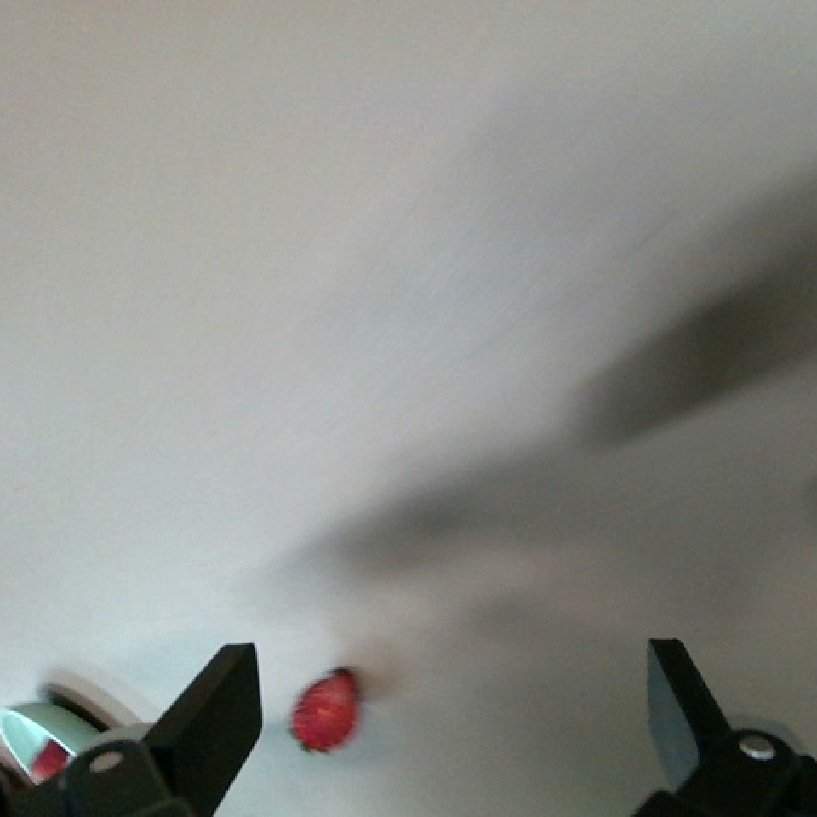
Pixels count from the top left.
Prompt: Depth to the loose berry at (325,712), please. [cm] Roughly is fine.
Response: 31 centimeters

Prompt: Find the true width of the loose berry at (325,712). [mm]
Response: 40 millimeters

